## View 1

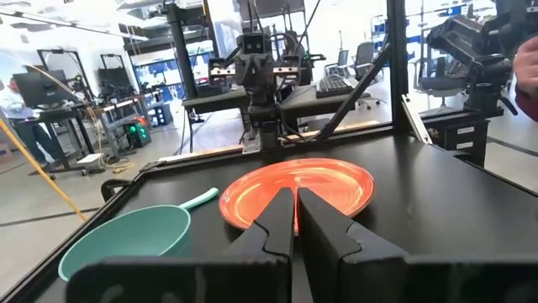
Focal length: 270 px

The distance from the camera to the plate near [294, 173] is 58 cm.
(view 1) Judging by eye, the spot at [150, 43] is 499 cm from the camera.
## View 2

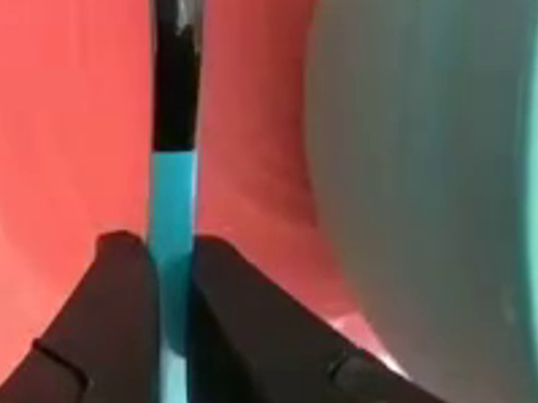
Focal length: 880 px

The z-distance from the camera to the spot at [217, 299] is 9 cm.
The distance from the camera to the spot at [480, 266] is 12 cm.
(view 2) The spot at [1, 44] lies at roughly 13 cm from the camera.
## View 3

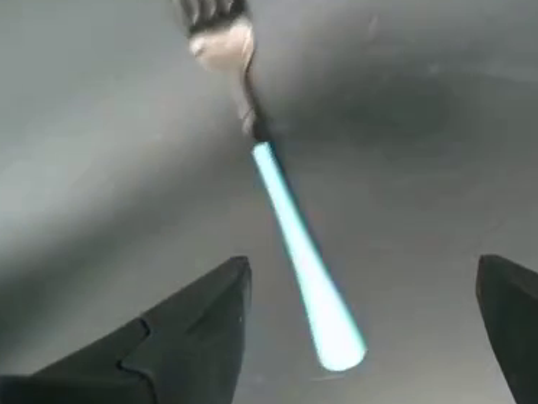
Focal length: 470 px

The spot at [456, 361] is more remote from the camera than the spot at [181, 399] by 15 cm.
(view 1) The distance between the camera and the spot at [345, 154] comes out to 67 cm.
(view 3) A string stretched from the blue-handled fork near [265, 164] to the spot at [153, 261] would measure 7 cm.
